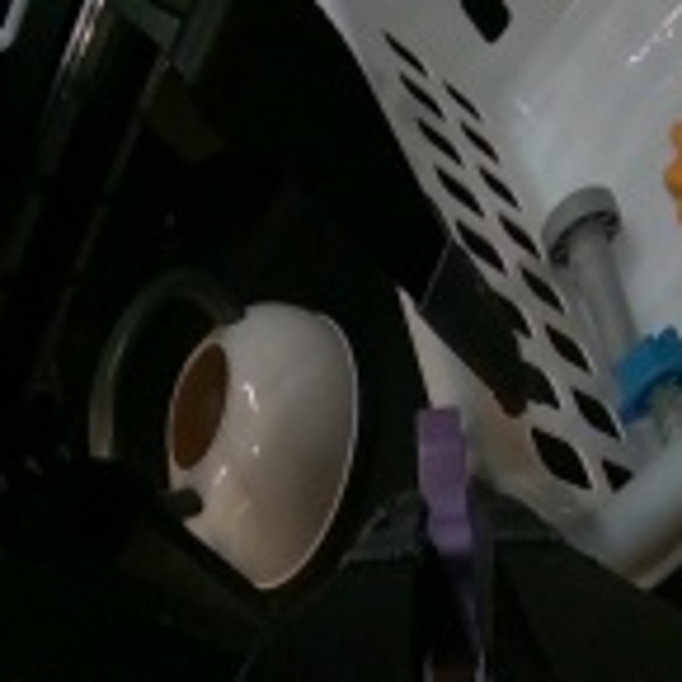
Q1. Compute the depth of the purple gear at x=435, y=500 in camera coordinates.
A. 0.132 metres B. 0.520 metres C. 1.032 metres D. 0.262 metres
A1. A

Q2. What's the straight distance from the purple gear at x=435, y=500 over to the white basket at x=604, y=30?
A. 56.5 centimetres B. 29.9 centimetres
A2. B

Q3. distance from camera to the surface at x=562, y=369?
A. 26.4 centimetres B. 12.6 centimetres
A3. A

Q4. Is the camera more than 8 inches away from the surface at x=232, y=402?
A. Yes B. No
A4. A

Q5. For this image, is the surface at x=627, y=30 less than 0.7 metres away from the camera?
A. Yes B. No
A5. A

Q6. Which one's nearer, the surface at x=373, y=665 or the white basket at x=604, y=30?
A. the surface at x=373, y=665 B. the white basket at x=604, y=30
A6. A

